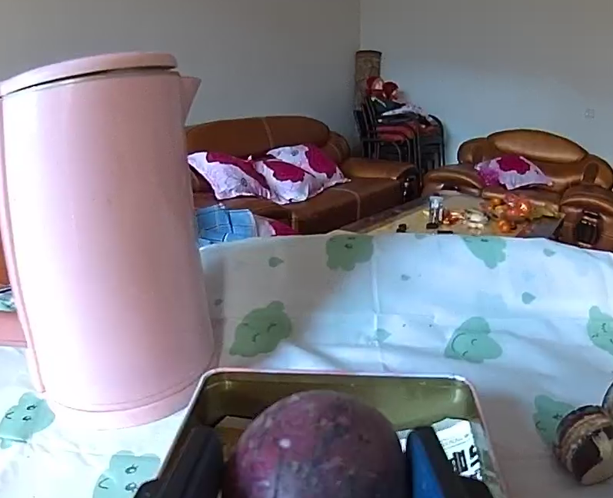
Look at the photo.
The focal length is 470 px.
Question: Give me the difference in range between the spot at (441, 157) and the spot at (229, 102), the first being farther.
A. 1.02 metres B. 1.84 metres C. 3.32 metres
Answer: A.

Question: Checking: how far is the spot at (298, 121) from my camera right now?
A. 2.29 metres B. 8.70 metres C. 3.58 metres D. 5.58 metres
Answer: C.

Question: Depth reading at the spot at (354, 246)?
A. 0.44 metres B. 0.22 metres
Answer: A.

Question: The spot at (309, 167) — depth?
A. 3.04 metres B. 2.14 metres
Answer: A.

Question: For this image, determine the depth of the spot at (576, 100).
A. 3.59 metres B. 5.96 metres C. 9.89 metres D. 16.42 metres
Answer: A.

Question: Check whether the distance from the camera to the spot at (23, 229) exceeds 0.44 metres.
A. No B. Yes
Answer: A.

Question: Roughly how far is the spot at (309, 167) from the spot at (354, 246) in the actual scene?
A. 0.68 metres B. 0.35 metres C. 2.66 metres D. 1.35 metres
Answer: C.

